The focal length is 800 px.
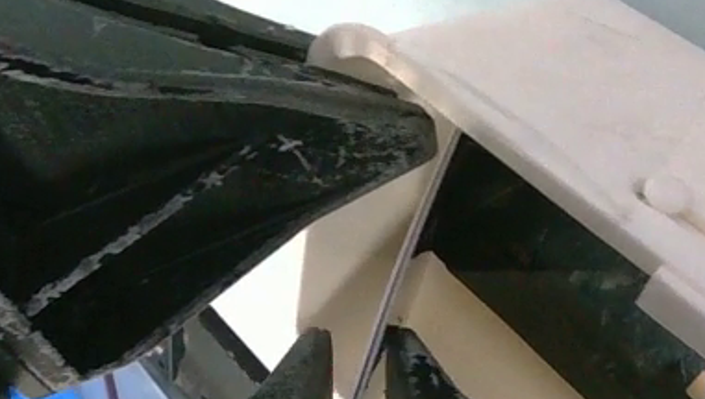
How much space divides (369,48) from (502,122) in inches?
1.02

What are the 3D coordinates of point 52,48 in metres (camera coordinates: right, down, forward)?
(-0.037, -0.019, 0.101)

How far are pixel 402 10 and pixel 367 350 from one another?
0.087m

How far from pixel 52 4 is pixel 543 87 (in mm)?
73

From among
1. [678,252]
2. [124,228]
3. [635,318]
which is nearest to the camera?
[678,252]

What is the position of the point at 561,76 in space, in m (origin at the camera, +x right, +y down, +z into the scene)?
(0.034, -0.020, 0.131)

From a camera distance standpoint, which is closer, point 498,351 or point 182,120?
point 182,120

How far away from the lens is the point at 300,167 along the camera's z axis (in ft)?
0.451

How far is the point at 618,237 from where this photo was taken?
0.106m

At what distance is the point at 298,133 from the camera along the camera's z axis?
0.132 m

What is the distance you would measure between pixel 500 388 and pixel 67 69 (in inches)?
4.97

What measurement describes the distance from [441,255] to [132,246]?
91 mm

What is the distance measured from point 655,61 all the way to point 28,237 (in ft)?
0.357

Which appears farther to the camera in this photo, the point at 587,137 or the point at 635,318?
the point at 635,318

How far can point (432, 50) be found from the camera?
0.420 feet

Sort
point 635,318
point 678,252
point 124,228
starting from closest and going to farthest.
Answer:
point 678,252 < point 124,228 < point 635,318

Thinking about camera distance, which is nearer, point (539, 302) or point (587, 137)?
point (587, 137)

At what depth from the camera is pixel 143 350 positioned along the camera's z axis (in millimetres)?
142

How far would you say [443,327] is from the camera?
0.646 ft

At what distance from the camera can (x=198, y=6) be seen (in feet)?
0.437

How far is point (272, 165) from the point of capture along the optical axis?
134mm

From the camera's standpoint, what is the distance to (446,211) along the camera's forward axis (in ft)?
0.626

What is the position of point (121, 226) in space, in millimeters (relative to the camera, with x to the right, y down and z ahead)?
(-37, 4, 126)
